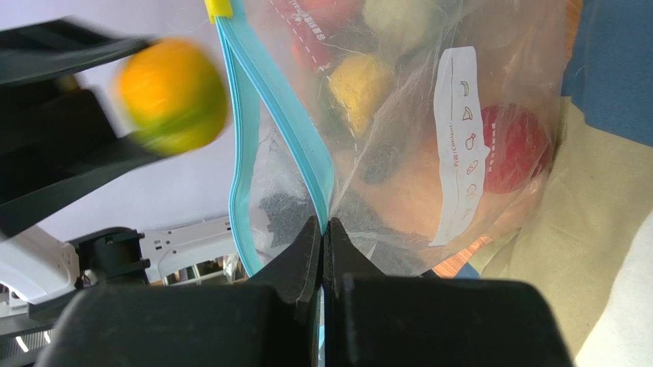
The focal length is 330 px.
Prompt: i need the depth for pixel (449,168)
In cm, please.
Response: 20.8

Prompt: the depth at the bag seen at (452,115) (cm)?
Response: 19.9

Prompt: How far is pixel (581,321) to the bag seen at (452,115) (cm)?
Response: 14.2

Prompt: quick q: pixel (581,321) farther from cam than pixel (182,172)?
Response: No.

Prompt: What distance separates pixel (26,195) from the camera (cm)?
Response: 19.8

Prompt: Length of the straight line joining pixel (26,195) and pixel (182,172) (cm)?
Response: 62.6

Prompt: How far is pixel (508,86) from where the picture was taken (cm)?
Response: 21.7

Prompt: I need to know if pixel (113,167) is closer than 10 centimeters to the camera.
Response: No.

